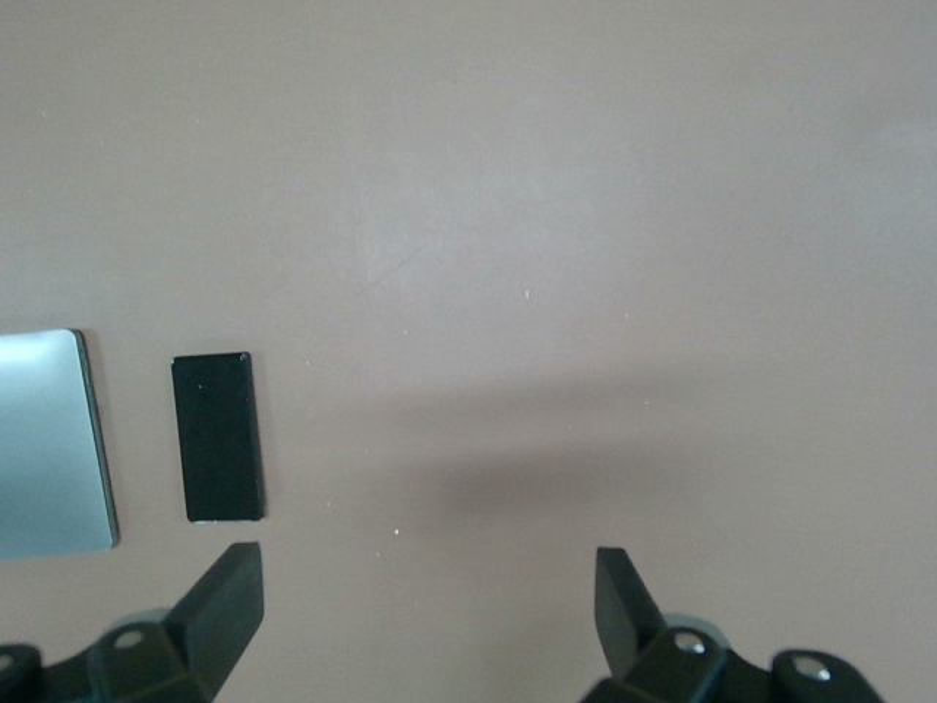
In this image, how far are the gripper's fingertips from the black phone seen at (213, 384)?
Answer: 417 mm
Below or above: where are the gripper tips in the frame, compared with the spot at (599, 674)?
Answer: above
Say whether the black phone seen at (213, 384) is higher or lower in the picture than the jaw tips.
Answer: higher
